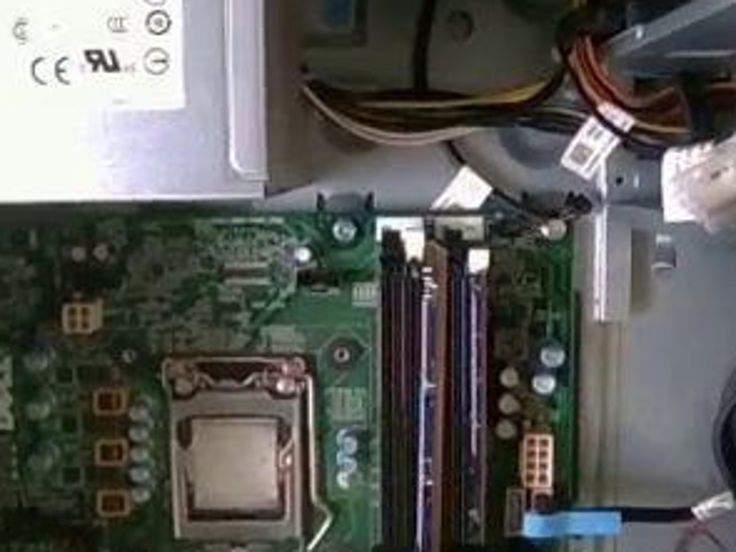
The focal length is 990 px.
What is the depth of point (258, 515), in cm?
35.0
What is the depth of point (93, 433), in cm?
35.1
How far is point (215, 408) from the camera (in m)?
0.346
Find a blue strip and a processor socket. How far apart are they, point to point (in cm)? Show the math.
Blue strip: pixel (582, 523), depth ≈ 33.8 cm
Processor socket: pixel (238, 410), depth ≈ 34.5 cm
Difference in the image plane ≈ 12.5 cm
Depth difference = 34.5 - 33.8 = 0.7 cm
Total distance = √(difference in the image plane² + depth difference²) = √(12.5² + 0.7²) = 12.5 cm
